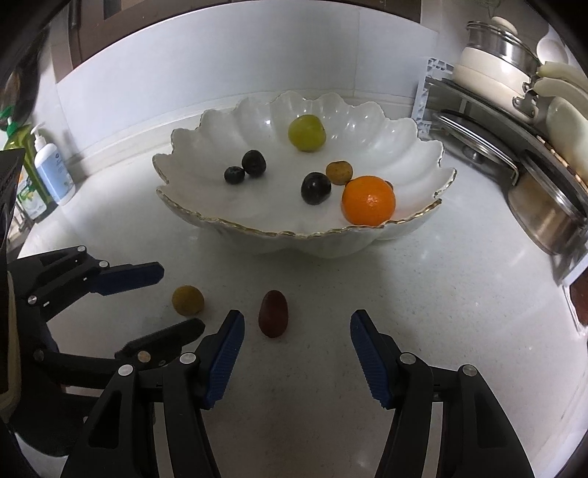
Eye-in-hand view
What's the distance between the dark red oval fruit at 273,318 and the white scalloped bowl at 411,147? -> 23.0 centimeters
Set the gripper width for the dark red oval fruit at 273,318: how wide is it? -> 1.9 centimeters
Find the depth of the white scalloped bowl at 411,147. -> 21.4 centimeters
Range to the green fruit at 307,132? -> 23.4 centimeters
The round brown-yellow fruit at 187,299 from the green fruit at 307,132, distance? -> 21.2 centimeters
